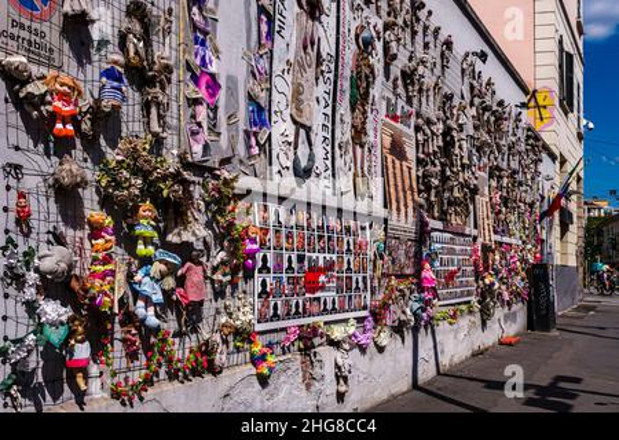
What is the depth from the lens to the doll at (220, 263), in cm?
499.2
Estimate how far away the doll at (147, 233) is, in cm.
409.4
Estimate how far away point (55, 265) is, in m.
3.480
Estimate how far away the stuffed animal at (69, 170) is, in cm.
361.1
